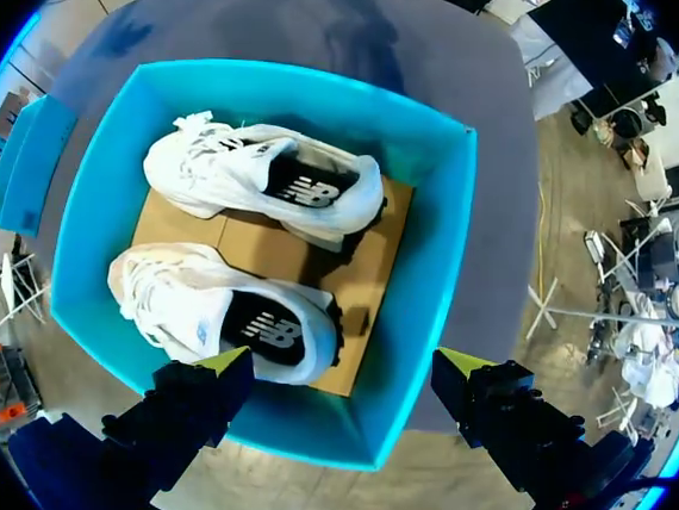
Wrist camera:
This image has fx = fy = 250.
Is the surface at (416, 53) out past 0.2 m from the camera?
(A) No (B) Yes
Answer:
B
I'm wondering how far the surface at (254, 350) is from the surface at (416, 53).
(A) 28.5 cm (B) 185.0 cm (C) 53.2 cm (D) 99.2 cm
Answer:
C
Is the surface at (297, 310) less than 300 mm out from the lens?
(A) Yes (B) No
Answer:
A
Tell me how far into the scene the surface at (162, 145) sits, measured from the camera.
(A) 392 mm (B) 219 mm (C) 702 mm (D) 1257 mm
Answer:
B
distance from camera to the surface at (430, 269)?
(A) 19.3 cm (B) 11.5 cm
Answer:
A
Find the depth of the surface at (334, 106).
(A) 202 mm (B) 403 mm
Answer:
A
